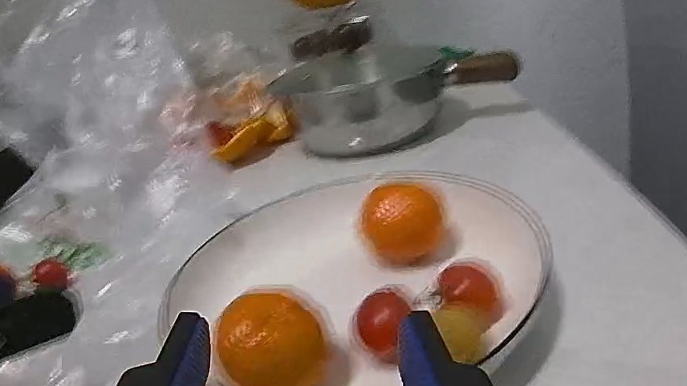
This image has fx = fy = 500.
The distance separating the red tomato at pixel (380, 314) and the white plate at pixel (299, 245) is roughly eleven centimetres.
A gripper closing on the orange at pixel (401, 216) needs an opening of about four centimetres.
In camera coordinates, the red tomato at pixel (380, 314) has a depth of eighteen centimetres.
The Euclidean distance from the steel pot at pixel (375, 100) to the orange at pixel (401, 216) measures eighteen centimetres.
Between the steel pot at pixel (375, 100) and the orange at pixel (401, 216), the one more in the foreground is the orange.
